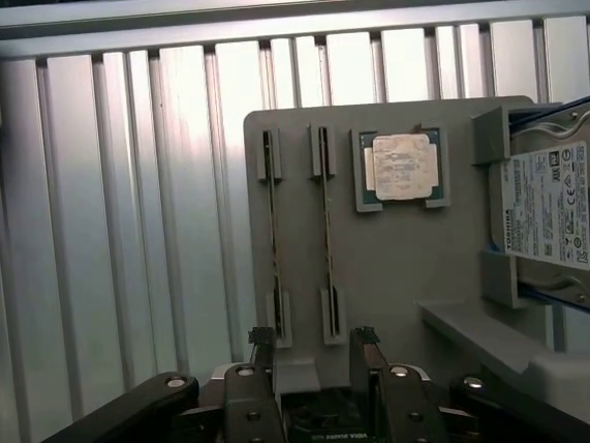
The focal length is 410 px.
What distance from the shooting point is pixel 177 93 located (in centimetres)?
28.7

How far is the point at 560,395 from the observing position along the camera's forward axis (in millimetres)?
155

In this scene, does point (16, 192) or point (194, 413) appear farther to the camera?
point (16, 192)

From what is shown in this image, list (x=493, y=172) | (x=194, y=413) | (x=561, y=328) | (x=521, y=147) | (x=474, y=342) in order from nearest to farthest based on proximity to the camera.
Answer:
(x=194, y=413), (x=474, y=342), (x=521, y=147), (x=493, y=172), (x=561, y=328)

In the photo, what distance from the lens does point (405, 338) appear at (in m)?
0.29

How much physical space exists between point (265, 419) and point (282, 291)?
0.619 ft

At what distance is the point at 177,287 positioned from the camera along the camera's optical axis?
0.954 ft

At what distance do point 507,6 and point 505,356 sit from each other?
250 millimetres

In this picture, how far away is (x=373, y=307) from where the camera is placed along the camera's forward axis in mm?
288

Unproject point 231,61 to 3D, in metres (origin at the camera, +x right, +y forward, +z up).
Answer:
(-0.045, 0.288, 0.114)

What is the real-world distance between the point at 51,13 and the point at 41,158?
10.3cm

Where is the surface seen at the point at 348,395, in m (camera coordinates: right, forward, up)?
(0.034, 0.255, -0.109)

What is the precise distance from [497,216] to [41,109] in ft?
1.07

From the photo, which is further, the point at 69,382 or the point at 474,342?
the point at 69,382

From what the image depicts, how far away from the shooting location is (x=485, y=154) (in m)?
0.27

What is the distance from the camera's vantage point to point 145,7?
28.2cm

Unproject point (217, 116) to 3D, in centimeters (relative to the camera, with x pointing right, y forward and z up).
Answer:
(-5.6, 29.0, 7.5)

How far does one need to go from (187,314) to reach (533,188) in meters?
0.24

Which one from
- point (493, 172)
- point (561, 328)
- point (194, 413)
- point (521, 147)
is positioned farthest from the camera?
point (561, 328)

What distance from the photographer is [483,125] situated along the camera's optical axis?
10.77 inches

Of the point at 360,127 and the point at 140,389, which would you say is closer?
the point at 140,389

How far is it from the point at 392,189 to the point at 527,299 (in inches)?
4.25

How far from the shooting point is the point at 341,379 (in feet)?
0.94
